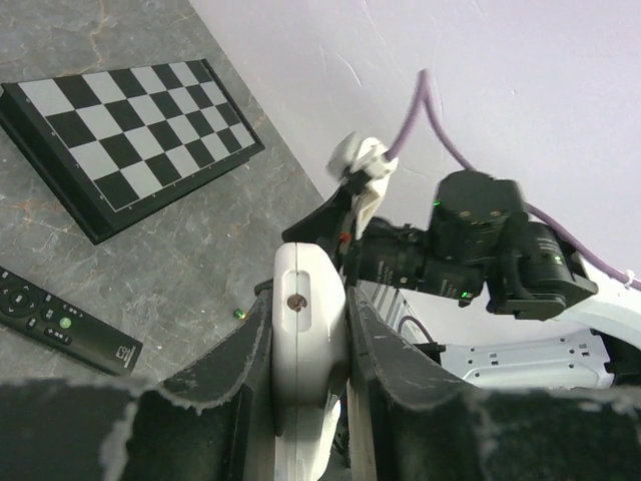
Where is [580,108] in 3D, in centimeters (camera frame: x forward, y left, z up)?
(66.3, -39.9, 20.3)

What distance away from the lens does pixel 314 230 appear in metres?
0.43

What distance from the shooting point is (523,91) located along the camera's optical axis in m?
0.68

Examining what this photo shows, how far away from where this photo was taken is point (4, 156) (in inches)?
15.37

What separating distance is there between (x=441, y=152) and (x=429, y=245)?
43.5 cm

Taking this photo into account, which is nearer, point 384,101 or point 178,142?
point 178,142

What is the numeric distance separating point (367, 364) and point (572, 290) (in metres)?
0.34

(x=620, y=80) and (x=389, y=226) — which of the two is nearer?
(x=389, y=226)

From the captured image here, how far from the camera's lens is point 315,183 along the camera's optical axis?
83.2cm

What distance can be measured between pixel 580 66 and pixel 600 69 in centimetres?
2.7

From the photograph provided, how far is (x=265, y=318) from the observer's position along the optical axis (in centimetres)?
11.1

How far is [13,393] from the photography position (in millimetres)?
34

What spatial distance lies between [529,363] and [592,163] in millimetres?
367

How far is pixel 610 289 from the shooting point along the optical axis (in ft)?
1.30

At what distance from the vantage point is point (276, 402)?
0.11m

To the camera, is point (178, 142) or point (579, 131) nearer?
point (178, 142)

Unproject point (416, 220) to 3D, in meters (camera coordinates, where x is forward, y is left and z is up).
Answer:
(0.825, -0.181, 0.037)

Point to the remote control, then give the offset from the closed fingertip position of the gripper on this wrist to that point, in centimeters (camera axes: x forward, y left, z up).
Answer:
(44, 315), offset (20.0, 22.3, -4.2)
